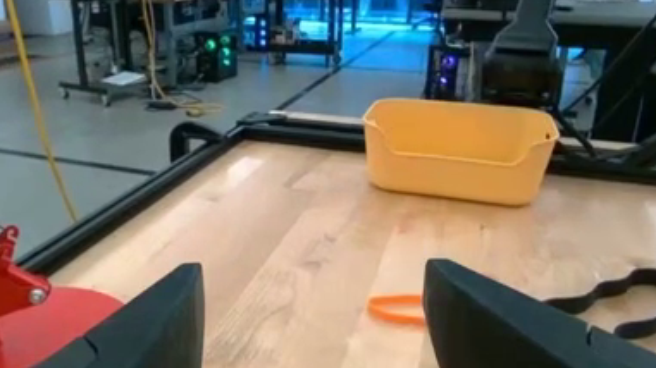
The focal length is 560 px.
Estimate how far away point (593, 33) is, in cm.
126.9
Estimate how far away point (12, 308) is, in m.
0.32
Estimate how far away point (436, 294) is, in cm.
9.9
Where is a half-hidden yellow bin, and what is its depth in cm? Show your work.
Position in the image: (436, 159)
Edges: (365, 140), (548, 160)
Size in the image = √((548 − 365)² + (160 − 140)²) = 184 px
Actual size ≈ 18.6 cm
Distance from the camera = focal length × actual size / size in the image = 560 × 18.6 / 184 = 56.6 cm
